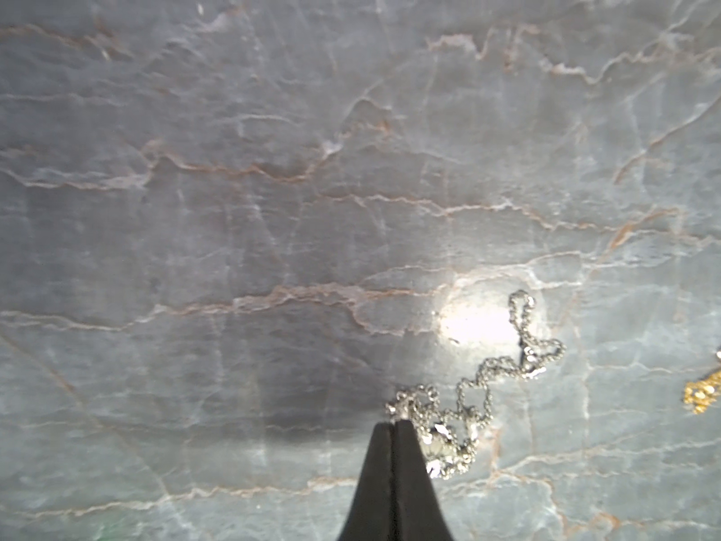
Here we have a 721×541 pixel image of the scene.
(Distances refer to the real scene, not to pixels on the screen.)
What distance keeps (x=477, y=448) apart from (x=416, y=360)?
1.74 inches

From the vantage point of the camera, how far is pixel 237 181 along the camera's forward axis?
3.45 inches

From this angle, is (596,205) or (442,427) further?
(442,427)

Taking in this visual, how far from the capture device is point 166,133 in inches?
3.33

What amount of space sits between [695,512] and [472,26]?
20.8 centimetres

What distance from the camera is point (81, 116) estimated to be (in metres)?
0.084

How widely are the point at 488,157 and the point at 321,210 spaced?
0.051 m

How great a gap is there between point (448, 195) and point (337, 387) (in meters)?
0.070

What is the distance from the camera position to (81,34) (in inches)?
3.10

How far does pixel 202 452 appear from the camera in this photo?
0.368ft

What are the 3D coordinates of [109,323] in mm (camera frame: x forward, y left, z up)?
(99, 75, -15)

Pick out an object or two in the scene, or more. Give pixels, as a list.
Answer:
- silver necklace [482, 382]

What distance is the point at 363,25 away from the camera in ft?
0.253

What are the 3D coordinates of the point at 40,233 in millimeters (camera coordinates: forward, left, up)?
(92, 88, 10)

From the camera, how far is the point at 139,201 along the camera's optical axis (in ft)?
0.293

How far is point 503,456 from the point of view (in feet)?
0.376

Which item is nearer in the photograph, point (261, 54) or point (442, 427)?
point (261, 54)
